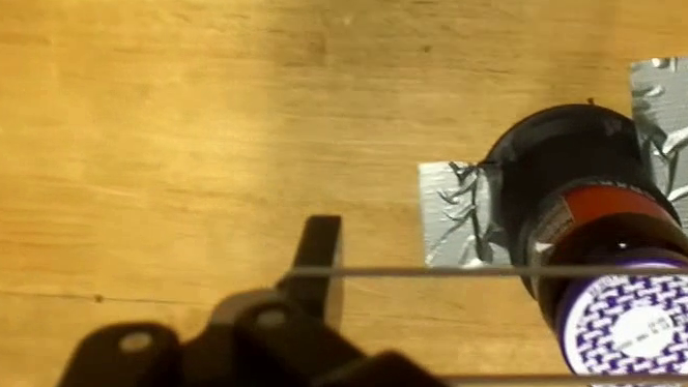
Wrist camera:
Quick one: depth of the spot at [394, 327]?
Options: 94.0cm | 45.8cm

45.8cm

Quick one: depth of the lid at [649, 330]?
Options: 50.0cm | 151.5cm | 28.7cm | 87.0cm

28.7cm

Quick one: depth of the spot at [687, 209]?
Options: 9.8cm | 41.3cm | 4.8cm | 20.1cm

41.3cm

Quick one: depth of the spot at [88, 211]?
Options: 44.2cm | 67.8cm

44.2cm

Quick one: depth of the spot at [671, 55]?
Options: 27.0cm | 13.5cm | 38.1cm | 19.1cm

38.1cm

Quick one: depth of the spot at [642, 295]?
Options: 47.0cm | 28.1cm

28.1cm

